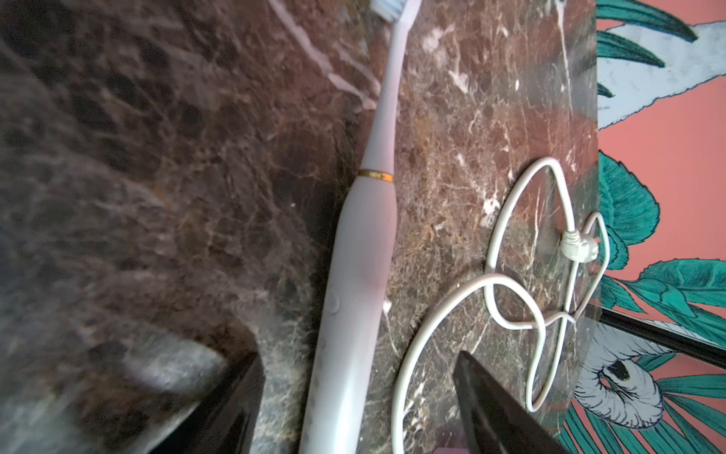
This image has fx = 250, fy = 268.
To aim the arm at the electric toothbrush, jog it 4 millimetres right and 46 millimetres up.
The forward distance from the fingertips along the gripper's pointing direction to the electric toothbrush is 18 millimetres.
